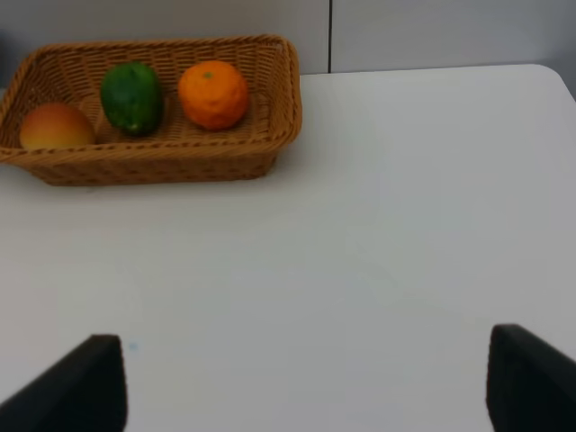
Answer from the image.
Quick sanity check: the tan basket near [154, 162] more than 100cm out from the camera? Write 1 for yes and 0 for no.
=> 0
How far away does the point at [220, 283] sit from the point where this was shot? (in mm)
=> 467mm.
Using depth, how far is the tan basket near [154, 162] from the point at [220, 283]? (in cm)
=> 13.3cm.
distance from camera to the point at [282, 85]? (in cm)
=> 58.1cm.
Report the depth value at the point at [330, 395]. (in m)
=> 0.393m.
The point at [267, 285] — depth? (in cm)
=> 46.2cm.
